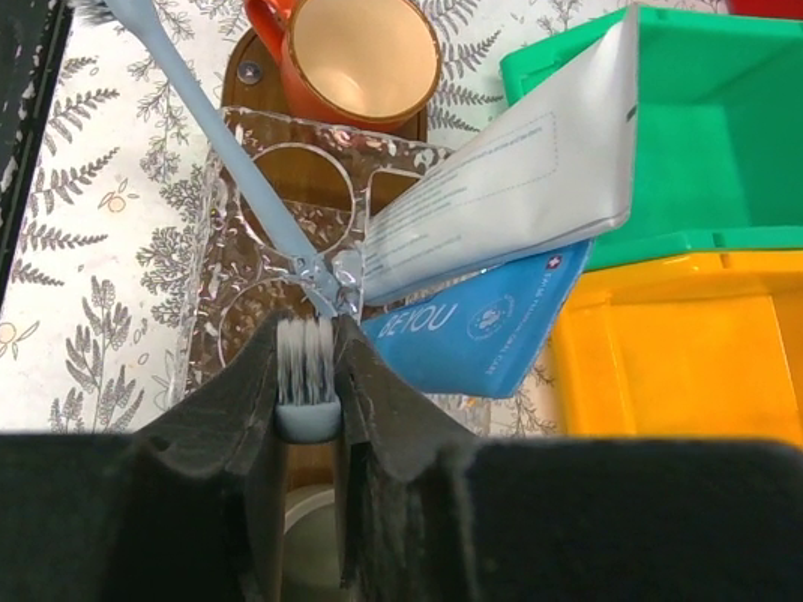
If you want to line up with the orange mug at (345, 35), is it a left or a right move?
Right, as far as I can tell.
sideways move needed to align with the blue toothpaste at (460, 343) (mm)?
About 37 millimeters to the right, I think.
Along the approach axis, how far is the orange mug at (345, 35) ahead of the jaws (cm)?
15.4 centimeters in the pointing direction.
